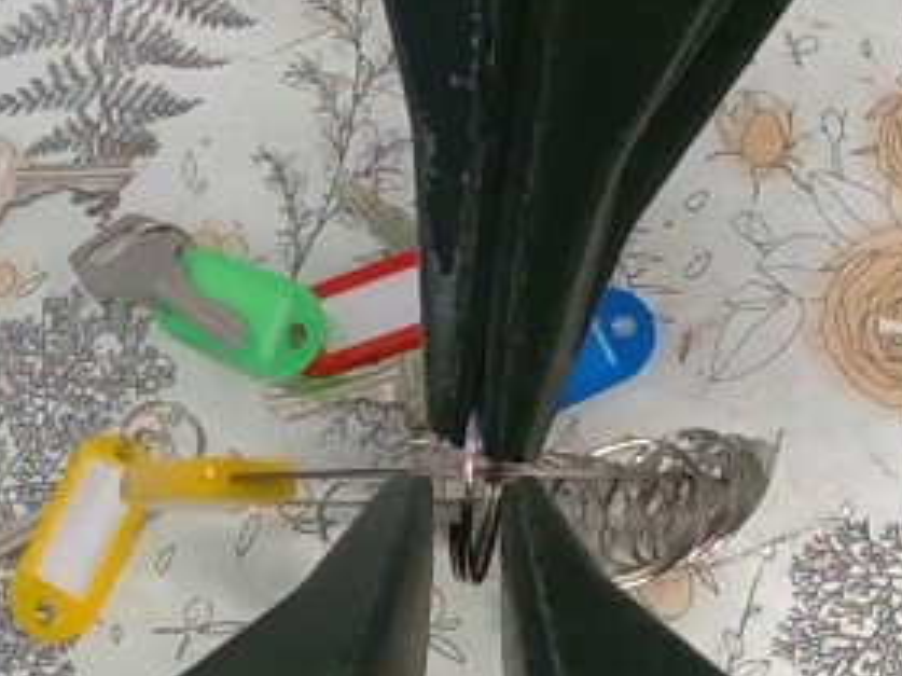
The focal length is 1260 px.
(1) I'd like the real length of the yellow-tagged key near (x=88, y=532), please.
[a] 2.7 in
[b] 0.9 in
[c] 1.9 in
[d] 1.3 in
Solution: c
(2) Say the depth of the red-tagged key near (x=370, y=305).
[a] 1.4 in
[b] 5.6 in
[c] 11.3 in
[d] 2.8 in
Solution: c
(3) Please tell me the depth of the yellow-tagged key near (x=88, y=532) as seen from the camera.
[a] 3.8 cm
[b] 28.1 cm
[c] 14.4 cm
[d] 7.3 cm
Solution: b
